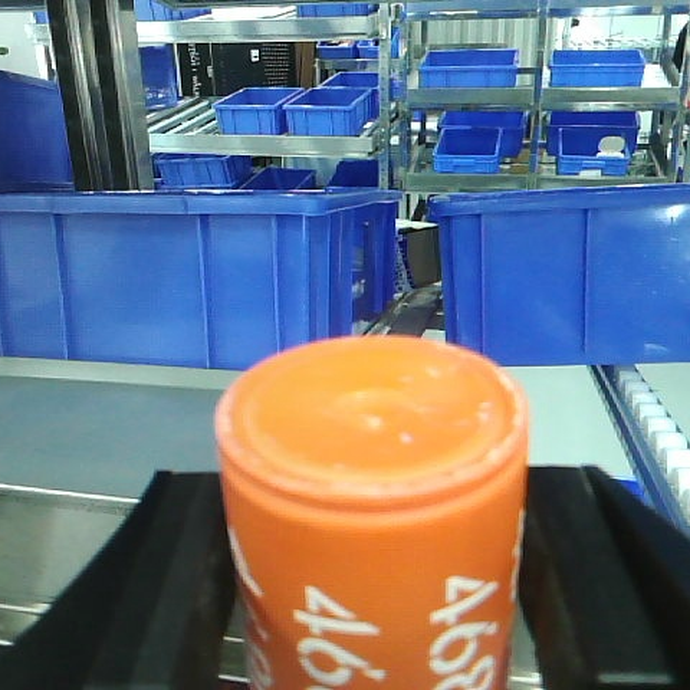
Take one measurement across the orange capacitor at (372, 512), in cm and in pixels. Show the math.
True size ≈ 4.0 cm
Endpoints: (224, 512), (523, 512)
Apparent size = 523 − 224 = 299 px
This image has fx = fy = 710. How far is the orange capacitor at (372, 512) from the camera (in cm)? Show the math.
Depth = focal length × true size ÷ apparent size = 710 × 4.0 ÷ 299 = 9.5 cm
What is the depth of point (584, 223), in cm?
69.4
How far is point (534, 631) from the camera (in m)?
0.100
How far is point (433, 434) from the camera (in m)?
0.091
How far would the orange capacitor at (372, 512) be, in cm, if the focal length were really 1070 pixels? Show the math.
Depth = focal length × true size ÷ apparent size = 1070 × 4.0 ÷ 299 = 14.3 cm
